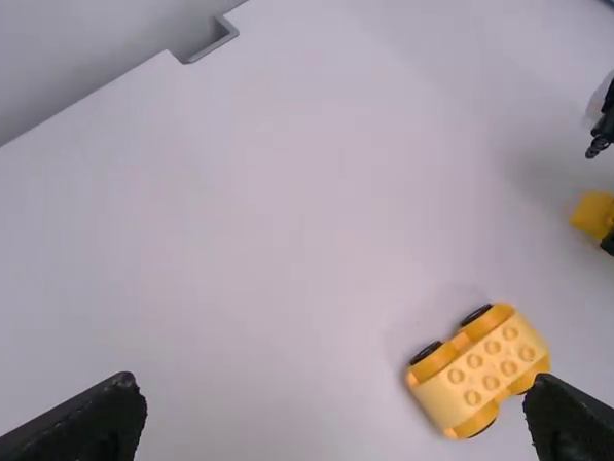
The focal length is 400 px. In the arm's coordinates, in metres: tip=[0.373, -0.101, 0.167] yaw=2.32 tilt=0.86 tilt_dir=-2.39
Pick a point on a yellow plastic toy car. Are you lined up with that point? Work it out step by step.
Yellow plastic toy car: pixel (460, 378)
Going straight down, the gripper lands at: (332, 413)
Error right in the picture ≈ 0.081 m
Error up in the picture ≈ 0.019 m
Picture right, in the arm's axes = (cos(yaw), sin(yaw)) = (cos(2.32), sin(2.32)) = (-0.681, 0.732)
Picture up, in the arm's axes = (-sin(yaw), cos(yaw)) = (-0.732, -0.681)
Move = error right · picture right + error up · picture up = 0.081 · (-0.681, 0.732) + 0.019 · (-0.732, -0.681) = (-0.069, 0.046) m
Goal = tip + move = (0.373, -0.101) + (-0.069, 0.046) = (0.304, -0.055) m
Distance to move = √((-0.069)² + 0.046²) = 0.083 m
Lined up (within 0.02 m)? 0.083 ≥ 0.02, so no
